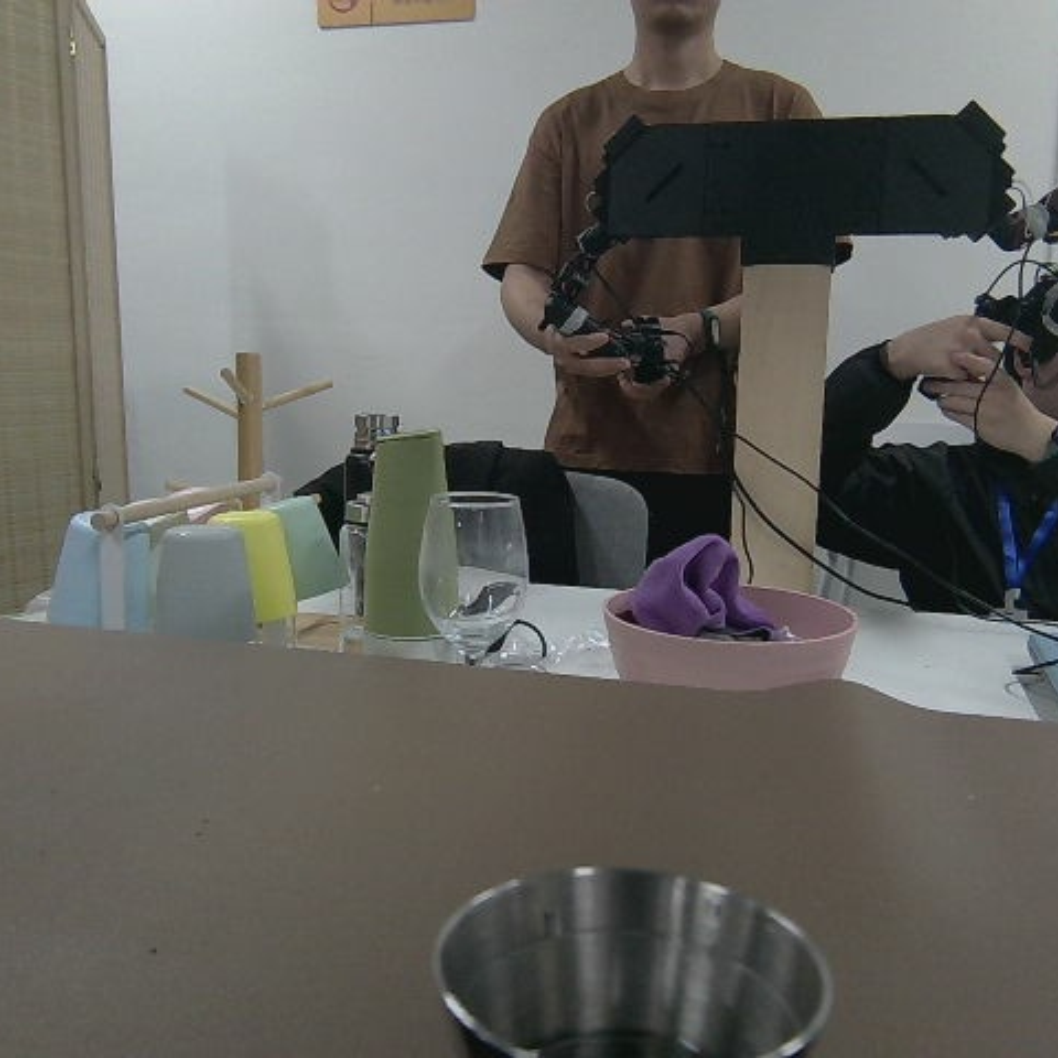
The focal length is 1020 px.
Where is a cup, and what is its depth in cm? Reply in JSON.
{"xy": [580, 959], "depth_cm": 13.9}
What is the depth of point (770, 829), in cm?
41.3
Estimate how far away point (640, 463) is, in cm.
162.6
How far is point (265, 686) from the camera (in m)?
0.57
